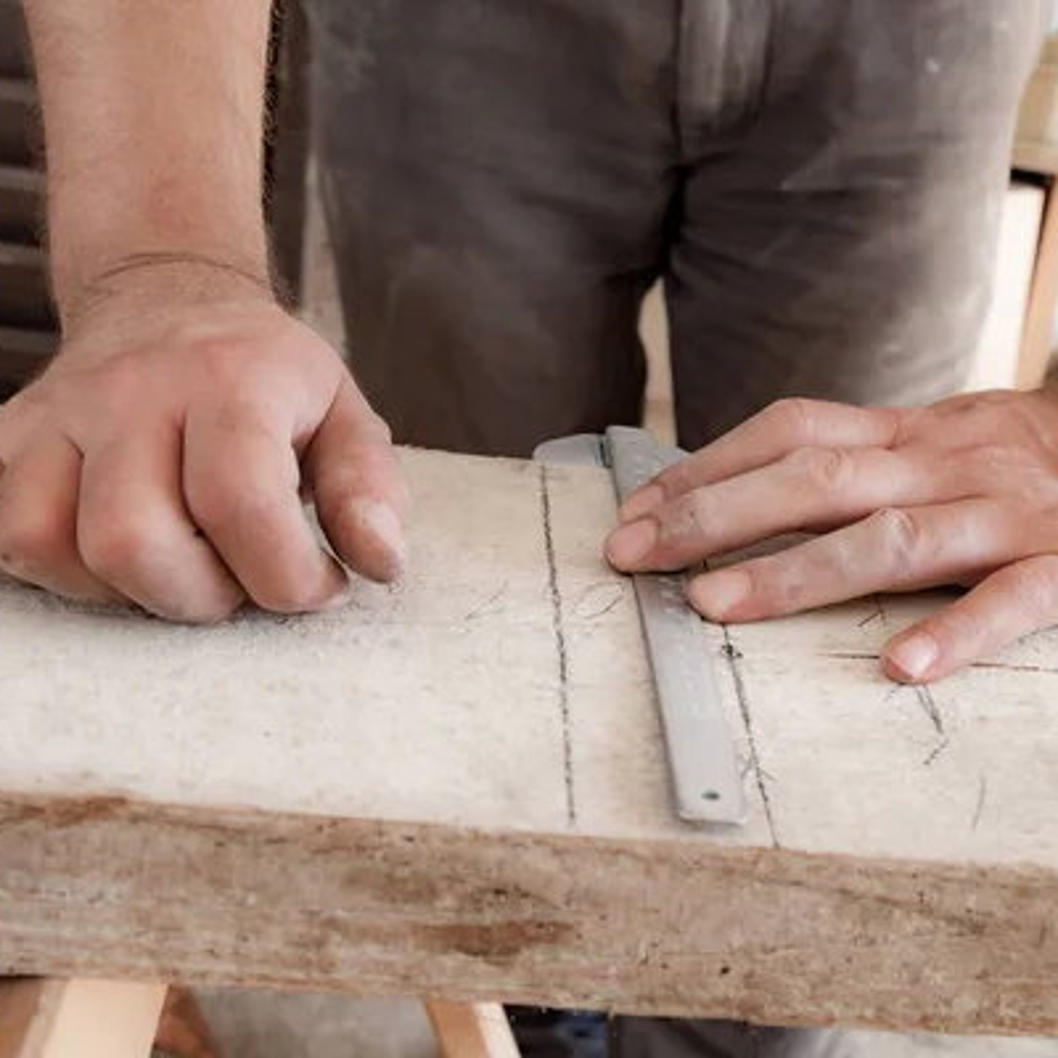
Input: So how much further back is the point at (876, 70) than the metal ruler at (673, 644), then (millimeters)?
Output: 211mm
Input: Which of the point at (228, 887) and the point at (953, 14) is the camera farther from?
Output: The point at (953, 14)
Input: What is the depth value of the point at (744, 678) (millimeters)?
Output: 604mm
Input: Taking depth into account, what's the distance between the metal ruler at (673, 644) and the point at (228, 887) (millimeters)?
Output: 144mm
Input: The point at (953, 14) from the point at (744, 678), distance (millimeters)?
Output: 336mm
